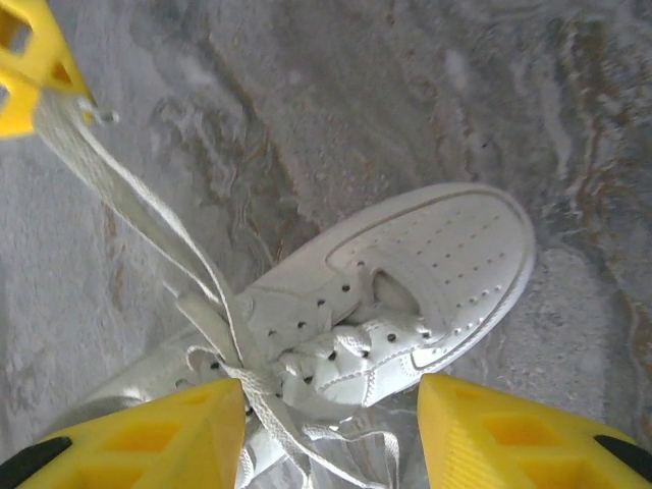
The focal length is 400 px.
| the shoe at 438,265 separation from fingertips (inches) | 4 |
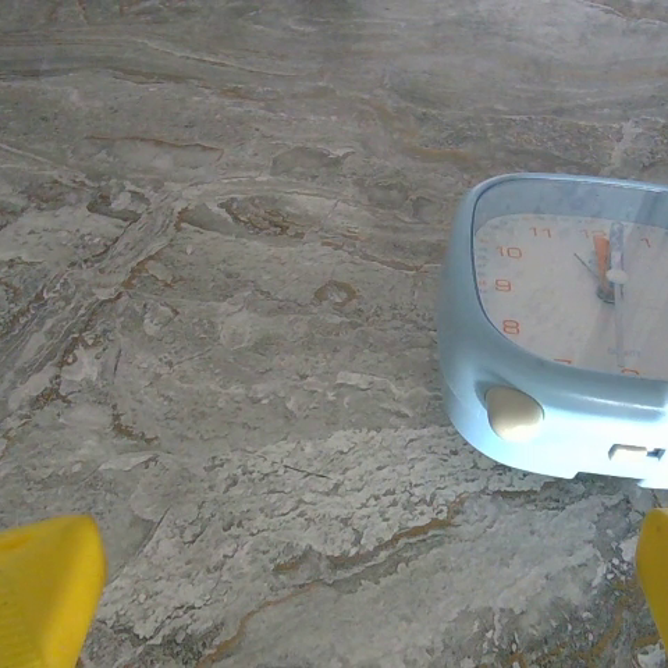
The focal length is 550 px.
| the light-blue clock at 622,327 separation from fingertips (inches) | 3 |
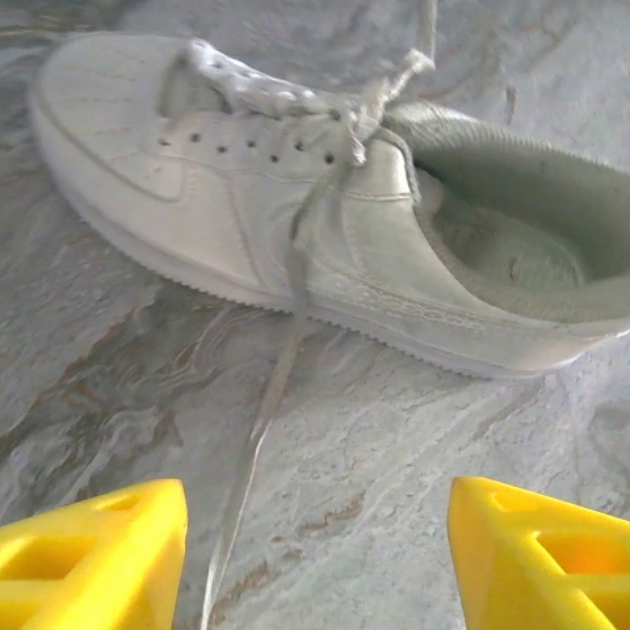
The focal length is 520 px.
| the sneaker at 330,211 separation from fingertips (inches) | 5 |
